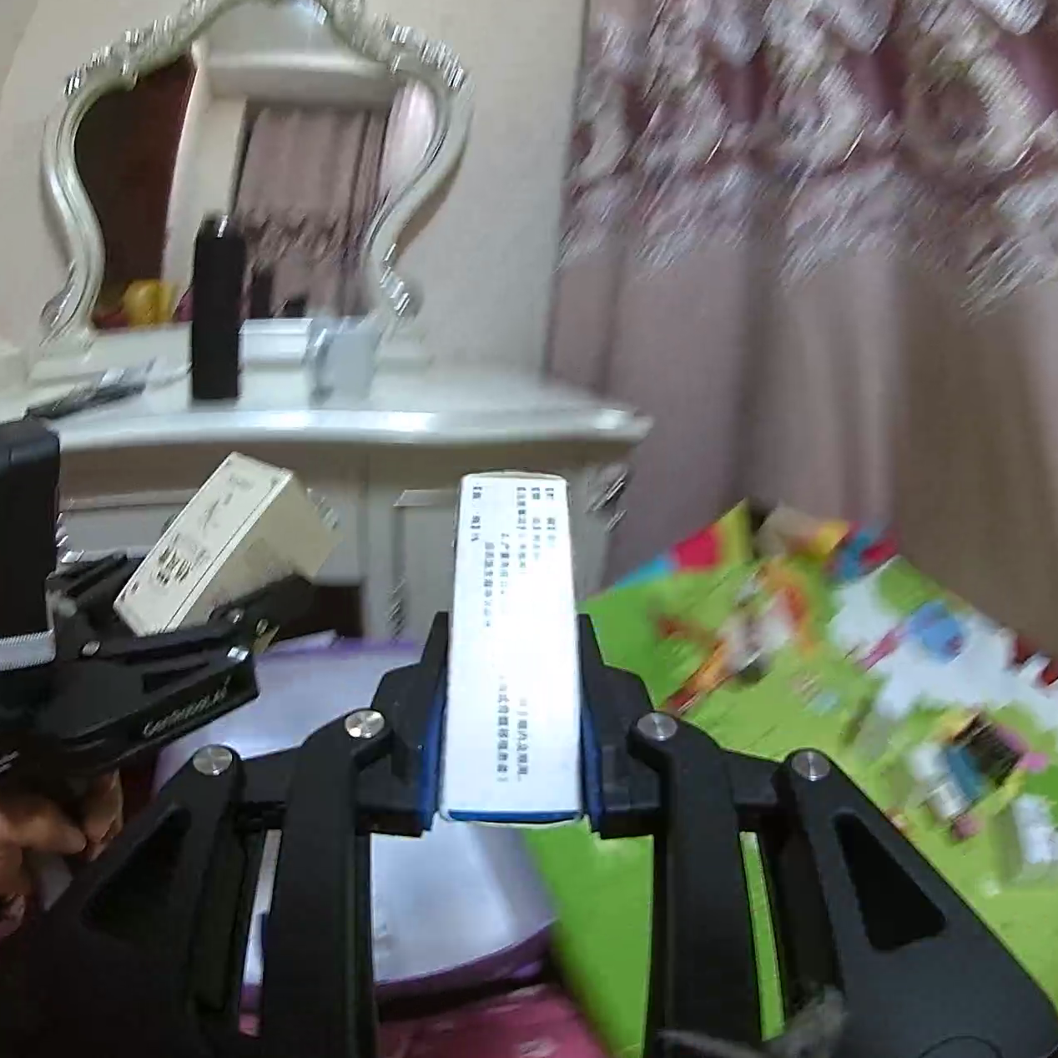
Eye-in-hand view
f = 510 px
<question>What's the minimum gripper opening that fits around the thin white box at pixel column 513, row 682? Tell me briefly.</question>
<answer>Approximately 2.5 centimetres.</answer>
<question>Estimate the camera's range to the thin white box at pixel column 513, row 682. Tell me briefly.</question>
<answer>9.3 centimetres from the camera.</answer>
